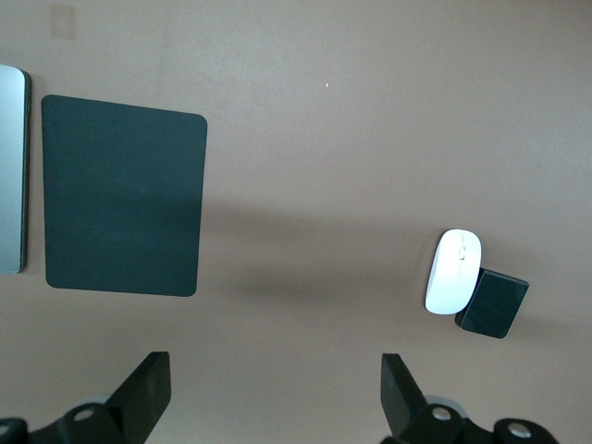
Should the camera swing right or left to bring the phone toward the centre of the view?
left
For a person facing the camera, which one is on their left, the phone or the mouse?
the mouse
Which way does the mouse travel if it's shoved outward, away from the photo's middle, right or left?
right
